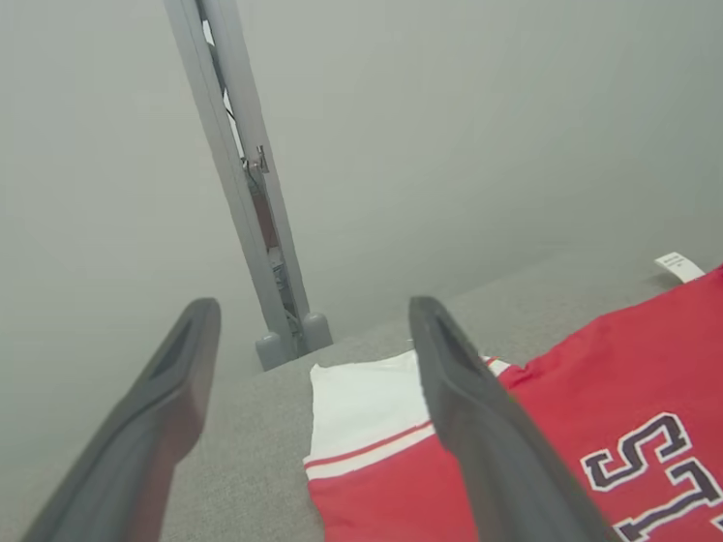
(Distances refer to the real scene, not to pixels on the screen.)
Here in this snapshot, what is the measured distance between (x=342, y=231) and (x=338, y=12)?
0.277 metres

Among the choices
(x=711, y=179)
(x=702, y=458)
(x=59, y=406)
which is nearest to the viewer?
(x=702, y=458)

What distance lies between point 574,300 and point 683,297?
0.255 feet

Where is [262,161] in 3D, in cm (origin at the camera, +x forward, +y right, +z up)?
(59.8, -12.6, 13.9)

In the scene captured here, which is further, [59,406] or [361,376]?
[59,406]

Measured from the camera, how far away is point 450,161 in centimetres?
69.5

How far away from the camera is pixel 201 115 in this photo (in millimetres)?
542

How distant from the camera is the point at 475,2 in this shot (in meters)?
0.618

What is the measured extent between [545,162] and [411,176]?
22.7 cm

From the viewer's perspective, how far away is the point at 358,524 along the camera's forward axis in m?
0.248

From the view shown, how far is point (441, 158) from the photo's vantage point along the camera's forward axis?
0.689m

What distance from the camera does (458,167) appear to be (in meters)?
0.705

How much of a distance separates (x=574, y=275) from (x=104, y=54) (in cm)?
52.6

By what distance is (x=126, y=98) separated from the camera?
0.501m

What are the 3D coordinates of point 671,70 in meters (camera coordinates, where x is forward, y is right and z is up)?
(0.770, 0.483, 0.314)

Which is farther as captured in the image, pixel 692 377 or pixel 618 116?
pixel 618 116

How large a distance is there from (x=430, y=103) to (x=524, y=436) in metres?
0.633

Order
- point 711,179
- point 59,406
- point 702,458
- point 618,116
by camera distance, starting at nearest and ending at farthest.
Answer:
point 702,458 < point 59,406 < point 618,116 < point 711,179

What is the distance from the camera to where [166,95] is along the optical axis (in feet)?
1.694

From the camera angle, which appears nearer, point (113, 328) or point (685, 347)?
point (685, 347)

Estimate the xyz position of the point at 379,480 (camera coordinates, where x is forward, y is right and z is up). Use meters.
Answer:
(0.271, 0.010, -0.120)

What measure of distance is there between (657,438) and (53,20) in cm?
61.1

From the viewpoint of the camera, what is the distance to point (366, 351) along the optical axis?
1.364 ft
